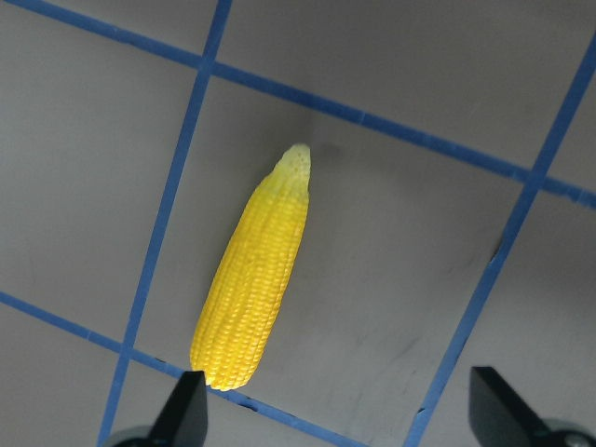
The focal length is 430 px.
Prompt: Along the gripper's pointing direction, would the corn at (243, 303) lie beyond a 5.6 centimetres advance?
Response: Yes.

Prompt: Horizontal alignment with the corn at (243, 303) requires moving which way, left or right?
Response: left

